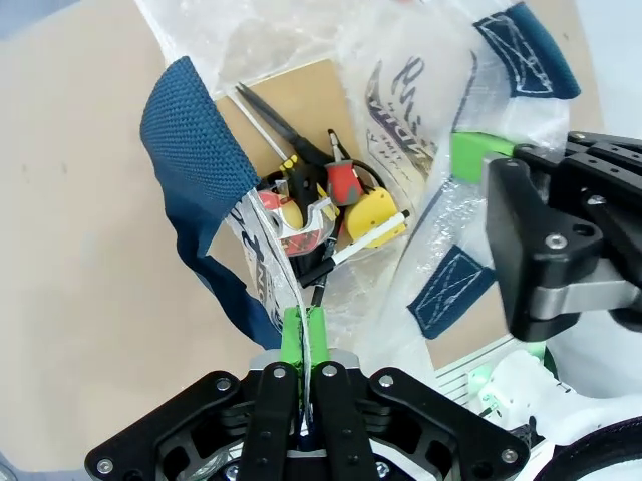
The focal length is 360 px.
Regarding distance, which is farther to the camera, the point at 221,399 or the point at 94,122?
the point at 94,122

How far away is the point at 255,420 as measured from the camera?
0.291 ft

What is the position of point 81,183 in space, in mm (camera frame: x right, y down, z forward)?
(-271, -81, 330)

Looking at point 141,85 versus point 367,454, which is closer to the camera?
point 367,454

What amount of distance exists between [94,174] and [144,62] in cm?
13.5

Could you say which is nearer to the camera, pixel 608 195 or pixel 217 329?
pixel 608 195

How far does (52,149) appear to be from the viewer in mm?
312

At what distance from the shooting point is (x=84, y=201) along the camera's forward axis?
33.5 cm

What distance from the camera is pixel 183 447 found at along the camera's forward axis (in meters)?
0.088

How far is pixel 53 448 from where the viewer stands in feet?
1.201

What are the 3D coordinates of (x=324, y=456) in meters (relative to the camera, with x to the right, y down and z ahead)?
(-0.001, 0.050, 0.082)

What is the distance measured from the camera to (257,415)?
0.091 m

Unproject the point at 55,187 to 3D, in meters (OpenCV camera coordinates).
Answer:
(-0.306, -0.078, 0.321)

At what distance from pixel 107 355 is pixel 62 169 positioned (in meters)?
0.224

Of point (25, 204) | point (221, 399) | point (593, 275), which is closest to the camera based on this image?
point (593, 275)

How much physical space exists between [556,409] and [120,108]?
33.53 inches

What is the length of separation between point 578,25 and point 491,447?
0.723 meters

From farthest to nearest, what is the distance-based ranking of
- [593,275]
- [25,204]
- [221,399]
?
[25,204], [221,399], [593,275]

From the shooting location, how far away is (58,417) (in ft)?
1.193

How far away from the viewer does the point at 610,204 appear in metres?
0.085

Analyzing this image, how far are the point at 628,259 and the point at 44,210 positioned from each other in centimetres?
47.5

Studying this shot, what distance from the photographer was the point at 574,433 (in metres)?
0.538

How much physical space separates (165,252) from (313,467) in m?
0.343
